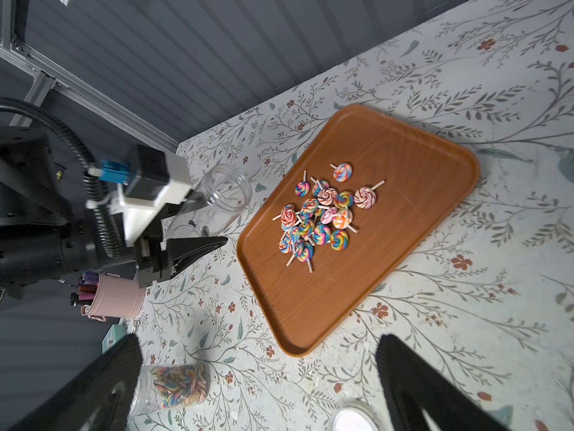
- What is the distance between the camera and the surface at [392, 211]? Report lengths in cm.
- 30.5 centimeters
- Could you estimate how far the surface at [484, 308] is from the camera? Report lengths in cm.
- 23.5 centimeters
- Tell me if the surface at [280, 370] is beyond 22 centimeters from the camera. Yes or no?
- yes
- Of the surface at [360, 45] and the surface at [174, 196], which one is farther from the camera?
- the surface at [360, 45]
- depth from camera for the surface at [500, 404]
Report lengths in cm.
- 21.2 centimeters
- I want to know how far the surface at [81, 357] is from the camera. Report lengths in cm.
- 62.4 centimeters
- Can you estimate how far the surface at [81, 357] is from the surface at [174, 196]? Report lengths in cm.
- 76.2 centimeters
